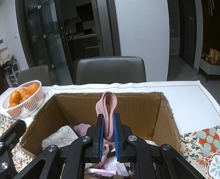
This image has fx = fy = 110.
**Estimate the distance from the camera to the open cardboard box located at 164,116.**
169 mm

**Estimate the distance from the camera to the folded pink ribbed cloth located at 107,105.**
136 mm

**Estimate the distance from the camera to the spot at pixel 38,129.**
169 mm

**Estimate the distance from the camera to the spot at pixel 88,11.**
2723 mm

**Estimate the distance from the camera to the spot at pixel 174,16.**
2368 mm

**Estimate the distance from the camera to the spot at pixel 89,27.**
3099 mm

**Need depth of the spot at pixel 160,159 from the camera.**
58 mm

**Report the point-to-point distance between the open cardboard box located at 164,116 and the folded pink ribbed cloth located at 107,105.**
104 mm

